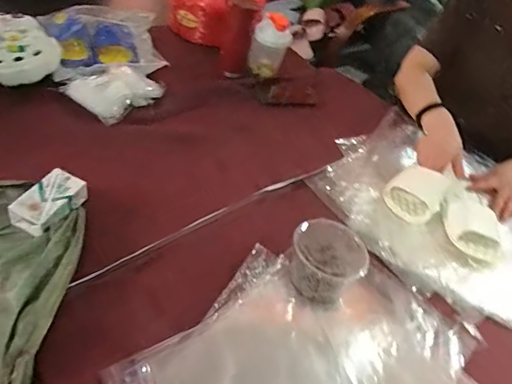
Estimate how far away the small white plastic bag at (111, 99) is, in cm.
99.2
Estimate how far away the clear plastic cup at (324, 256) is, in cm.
68.5
